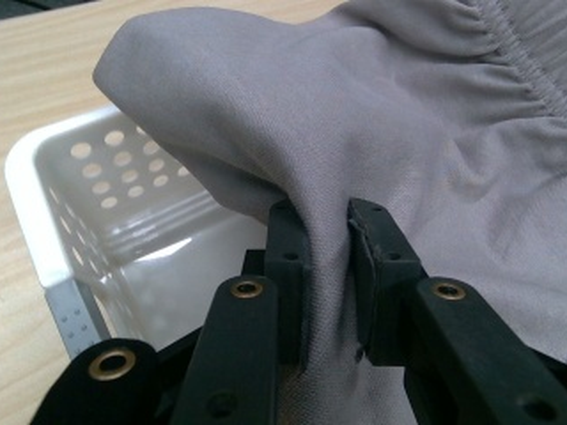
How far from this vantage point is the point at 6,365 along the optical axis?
0.631 ft

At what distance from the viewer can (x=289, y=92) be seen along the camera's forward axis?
0.101 m

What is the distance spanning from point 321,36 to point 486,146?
85mm

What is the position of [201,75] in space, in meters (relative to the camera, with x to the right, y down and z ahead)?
(-0.020, -0.034, 0.095)

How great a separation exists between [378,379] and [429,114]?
0.120 meters

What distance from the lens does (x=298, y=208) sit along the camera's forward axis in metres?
0.093

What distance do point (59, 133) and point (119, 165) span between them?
0.036 meters

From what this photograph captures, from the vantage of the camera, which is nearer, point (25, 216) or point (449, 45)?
point (25, 216)

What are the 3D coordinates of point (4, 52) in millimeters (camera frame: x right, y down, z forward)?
(-197, -114, 276)

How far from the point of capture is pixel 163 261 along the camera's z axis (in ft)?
0.737

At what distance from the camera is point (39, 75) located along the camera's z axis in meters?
0.270

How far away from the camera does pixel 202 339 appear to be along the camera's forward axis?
0.059m

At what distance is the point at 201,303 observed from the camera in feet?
0.712

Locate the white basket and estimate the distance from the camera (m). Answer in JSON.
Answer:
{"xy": [87, 204], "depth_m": 0.202}

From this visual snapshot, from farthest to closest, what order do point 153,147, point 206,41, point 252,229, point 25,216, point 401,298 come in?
point 252,229
point 153,147
point 25,216
point 206,41
point 401,298

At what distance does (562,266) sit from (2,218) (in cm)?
28.2

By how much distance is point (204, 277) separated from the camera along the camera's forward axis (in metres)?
0.224

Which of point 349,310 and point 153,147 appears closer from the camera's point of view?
point 349,310
